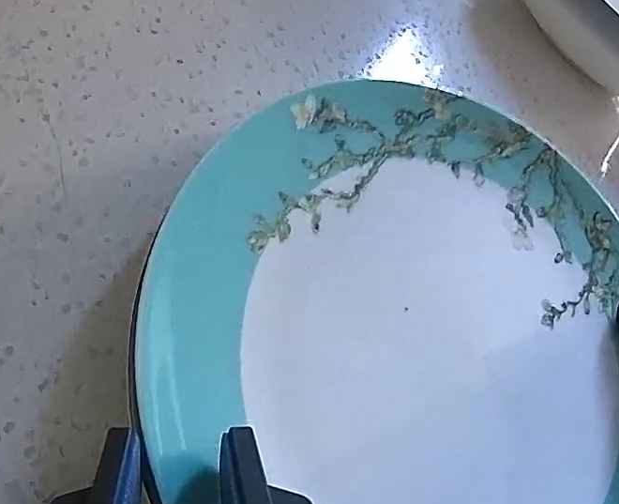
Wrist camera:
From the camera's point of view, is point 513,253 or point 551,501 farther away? point 513,253
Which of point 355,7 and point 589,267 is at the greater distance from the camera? point 355,7
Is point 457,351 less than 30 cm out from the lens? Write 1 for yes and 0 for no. 1
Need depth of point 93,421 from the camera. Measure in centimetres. 14.9 cm
